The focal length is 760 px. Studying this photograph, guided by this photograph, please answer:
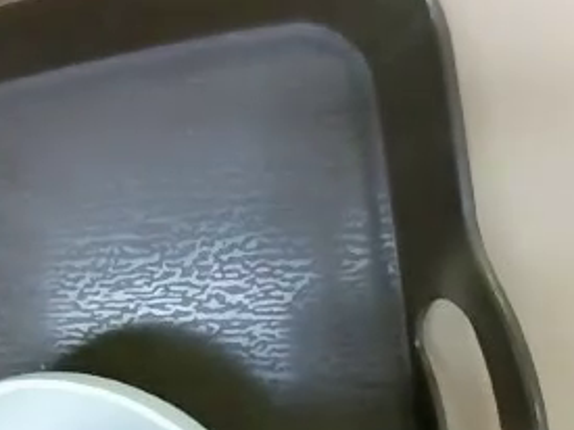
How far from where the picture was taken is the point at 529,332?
0.703 feet

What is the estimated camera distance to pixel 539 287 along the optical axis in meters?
0.214

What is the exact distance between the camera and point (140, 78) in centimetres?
22.1

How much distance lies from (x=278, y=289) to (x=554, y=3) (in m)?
0.118

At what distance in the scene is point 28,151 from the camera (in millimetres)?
225

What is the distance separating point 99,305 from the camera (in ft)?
0.732

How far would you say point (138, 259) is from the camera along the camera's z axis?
0.222 m

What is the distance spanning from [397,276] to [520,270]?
37 millimetres

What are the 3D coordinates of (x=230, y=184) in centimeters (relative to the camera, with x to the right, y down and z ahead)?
(-1.6, -0.9, 21.9)

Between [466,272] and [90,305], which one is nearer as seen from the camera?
[466,272]

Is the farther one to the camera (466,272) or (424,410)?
(424,410)

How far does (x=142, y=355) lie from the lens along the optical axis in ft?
0.730

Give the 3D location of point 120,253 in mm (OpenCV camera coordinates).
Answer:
(-50, 11, 222)

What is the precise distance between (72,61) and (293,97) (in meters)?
0.067

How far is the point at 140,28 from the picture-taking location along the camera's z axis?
0.702 feet

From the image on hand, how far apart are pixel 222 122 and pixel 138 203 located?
0.034m

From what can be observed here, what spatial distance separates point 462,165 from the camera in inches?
7.44

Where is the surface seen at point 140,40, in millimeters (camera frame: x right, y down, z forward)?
(-42, -52, 217)
